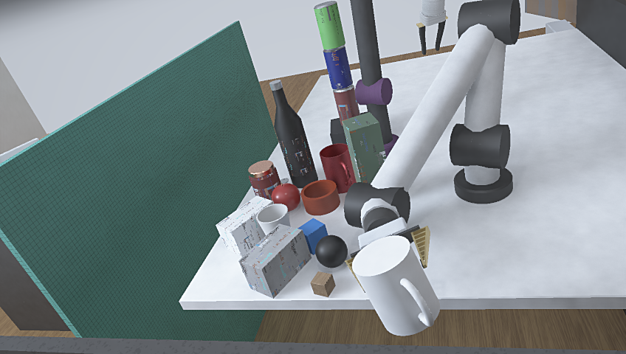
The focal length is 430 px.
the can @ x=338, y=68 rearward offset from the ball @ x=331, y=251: 401 millimetres
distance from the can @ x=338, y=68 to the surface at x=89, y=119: 703 millimetres
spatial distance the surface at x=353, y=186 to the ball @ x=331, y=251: 138 millimetres
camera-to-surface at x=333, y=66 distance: 1246 millimetres
